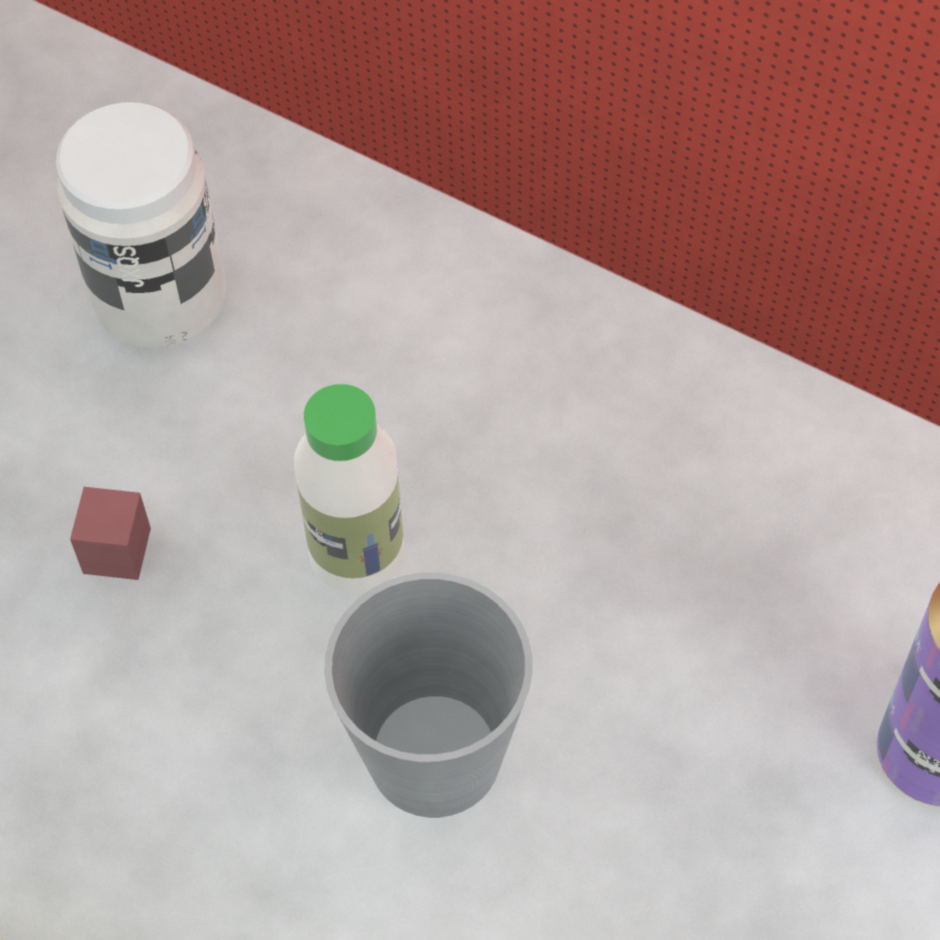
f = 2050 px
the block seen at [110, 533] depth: 0.919 m.
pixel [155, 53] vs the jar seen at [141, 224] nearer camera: The jar seen at [141, 224].
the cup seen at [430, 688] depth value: 0.903 m.
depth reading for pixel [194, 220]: 0.943 m.
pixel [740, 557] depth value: 0.946 m.
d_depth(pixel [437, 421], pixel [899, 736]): 0.133 m.
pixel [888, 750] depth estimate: 0.872 m.
